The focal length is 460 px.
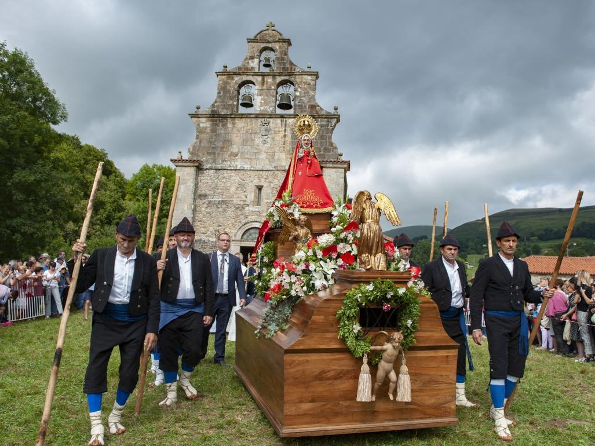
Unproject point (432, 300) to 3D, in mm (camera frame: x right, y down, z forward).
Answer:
(1308, 754, 4444)

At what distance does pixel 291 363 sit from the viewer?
3.97 m

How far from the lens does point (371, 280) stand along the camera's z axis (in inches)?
169

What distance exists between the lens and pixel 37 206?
19.8m

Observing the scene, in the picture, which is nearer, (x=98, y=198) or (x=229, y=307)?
(x=229, y=307)

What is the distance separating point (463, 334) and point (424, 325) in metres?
1.64

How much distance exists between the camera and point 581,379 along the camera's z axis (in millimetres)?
7053

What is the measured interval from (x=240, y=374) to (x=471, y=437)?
9.87 ft

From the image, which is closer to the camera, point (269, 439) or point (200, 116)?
point (269, 439)

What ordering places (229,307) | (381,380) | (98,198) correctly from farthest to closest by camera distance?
(98,198) → (229,307) → (381,380)

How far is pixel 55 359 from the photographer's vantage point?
3988 millimetres

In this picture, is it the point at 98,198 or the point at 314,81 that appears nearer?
the point at 314,81

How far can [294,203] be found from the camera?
6608mm

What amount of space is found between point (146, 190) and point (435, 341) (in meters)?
37.8

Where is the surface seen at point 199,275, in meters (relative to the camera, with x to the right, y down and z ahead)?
(-1.18, 0.64, 5.65)

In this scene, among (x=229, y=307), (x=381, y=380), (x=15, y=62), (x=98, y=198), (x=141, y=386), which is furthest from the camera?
(x=98, y=198)

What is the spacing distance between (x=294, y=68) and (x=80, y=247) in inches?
748

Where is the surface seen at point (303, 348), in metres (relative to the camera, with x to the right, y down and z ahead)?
(0.05, 1.08, 4.00)

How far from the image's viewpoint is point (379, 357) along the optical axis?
13.6ft

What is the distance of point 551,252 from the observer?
64614mm

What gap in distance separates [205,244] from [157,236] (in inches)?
581

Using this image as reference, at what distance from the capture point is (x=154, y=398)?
5.63 metres

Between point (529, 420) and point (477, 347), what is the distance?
4.98m
